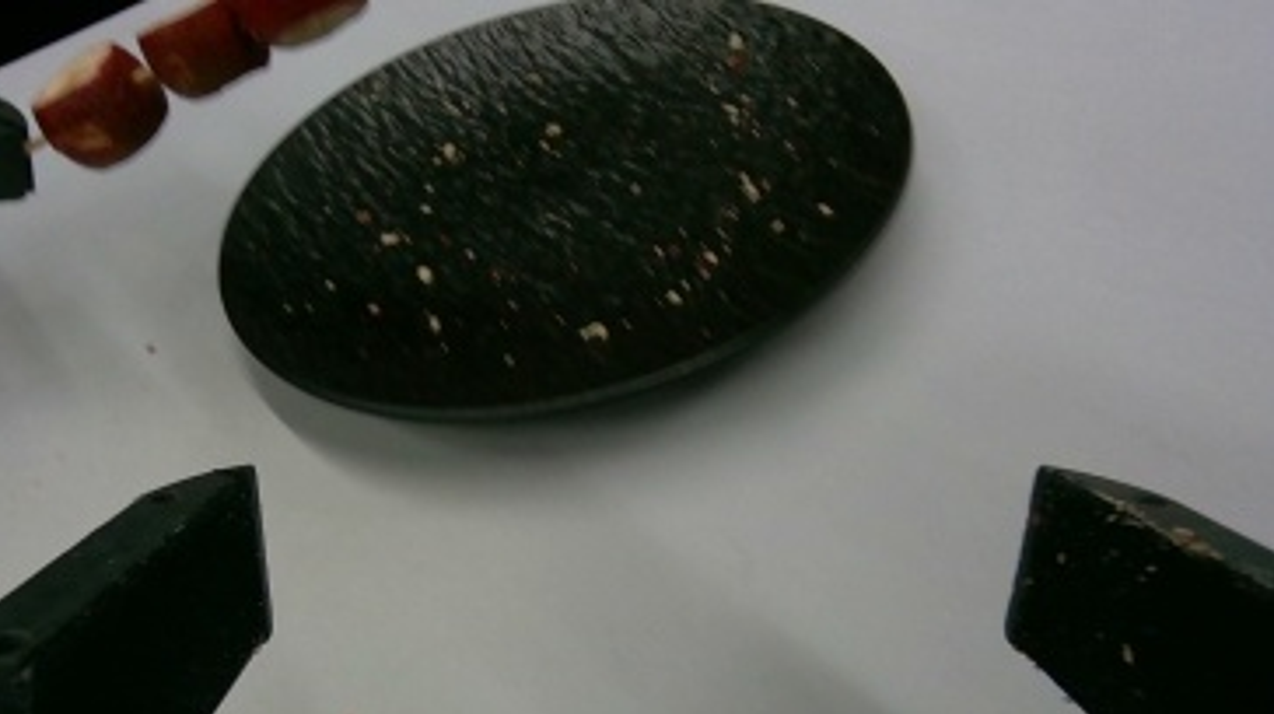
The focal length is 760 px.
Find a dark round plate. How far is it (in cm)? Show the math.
Pixel: (579, 197)
Edges: (221, 292), (907, 120)
Span in the image = sqrt((907 - 221)**2 + (292 - 120)**2) = 707 px
True span ~ 20.1 cm
Distance = focal length * true span / span in the image = 760 * 20.1 / 707 = 21.6 cm
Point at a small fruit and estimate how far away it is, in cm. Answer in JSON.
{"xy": [99, 106], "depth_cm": 18.5}
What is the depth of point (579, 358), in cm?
18.4
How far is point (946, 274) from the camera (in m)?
0.20
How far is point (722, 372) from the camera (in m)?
0.20
